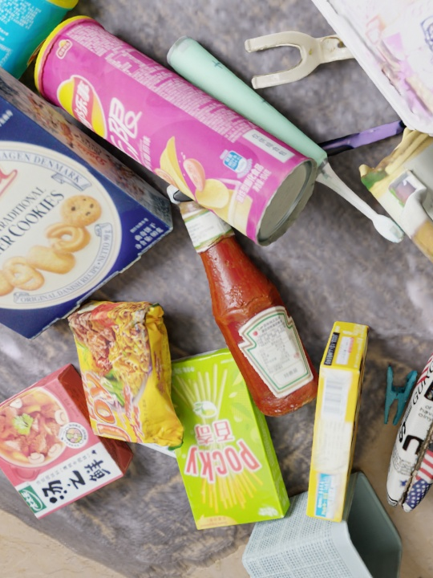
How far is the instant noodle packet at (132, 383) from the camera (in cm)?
64.0
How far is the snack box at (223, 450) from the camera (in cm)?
65.7
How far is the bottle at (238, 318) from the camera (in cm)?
60.0
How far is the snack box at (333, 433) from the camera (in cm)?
60.2
